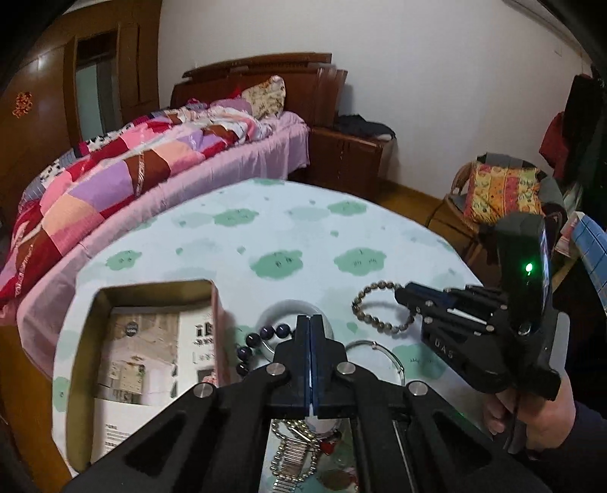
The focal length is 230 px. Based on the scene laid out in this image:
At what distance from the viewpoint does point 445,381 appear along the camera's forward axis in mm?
178

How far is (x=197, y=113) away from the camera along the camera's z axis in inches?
48.80

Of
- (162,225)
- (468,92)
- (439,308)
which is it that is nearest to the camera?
(439,308)

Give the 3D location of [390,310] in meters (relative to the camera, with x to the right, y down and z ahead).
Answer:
(0.094, 0.054, 0.245)

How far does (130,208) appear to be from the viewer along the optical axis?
63.3cm

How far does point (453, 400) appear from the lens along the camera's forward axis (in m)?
0.16

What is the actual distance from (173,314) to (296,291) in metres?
0.14

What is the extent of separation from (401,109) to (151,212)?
5.554 feet

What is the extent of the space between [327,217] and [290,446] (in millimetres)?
309

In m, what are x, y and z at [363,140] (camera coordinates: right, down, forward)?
(0.362, -0.765, 1.307)

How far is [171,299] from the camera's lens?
217mm

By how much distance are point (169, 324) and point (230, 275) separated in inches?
3.74

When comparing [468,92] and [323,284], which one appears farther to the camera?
[468,92]

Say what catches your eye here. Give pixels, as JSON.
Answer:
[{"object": "silver bangle", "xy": [379, 357]}]

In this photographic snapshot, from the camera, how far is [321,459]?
13.4 cm

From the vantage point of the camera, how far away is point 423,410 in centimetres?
5.4

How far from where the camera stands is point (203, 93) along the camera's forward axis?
1682mm

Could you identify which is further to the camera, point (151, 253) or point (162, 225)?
point (162, 225)
